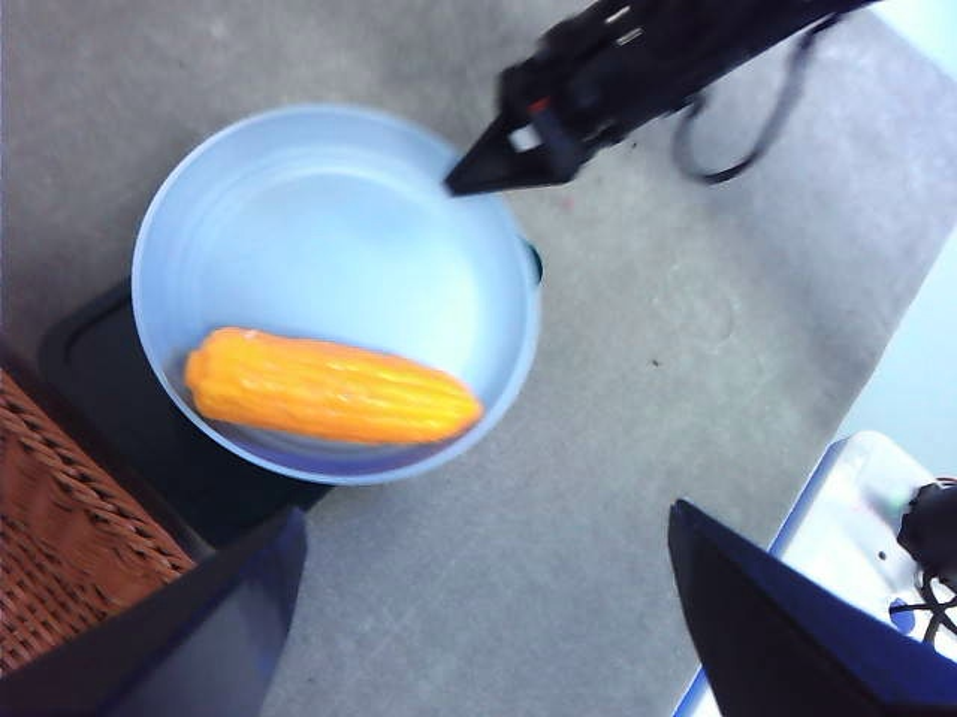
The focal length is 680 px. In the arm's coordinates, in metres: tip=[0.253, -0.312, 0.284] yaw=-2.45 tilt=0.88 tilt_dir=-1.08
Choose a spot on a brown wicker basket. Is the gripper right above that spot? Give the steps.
Brown wicker basket: pixel (84, 553)
Going straight down, the gripper lands at: (376, 657)
Error right in the image ≈ -0.137 m
Error up in the image ≈ 0.038 m
Image right, in the arm's axes = (cos(yaw), sin(yaw)) = (cos(-2.45), sin(-2.45)) = (-0.770, -0.638)
Image up, in the arm's axes = (-sin(yaw), cos(yaw)) = (0.638, -0.770)
Move = error right × image right + error up × image up = -0.137 × (-0.770, -0.638) + 0.038 × (0.638, -0.770) = (0.130, 0.058) m
Goal = tip + move = (0.253, -0.312) + (0.130, 0.058) = (0.383, -0.254) m
Length of the move = √(0.130² + 0.058²) = 0.142 m
Lined up (within 0.02 m)? 0.142 ≥ 0.02, so no
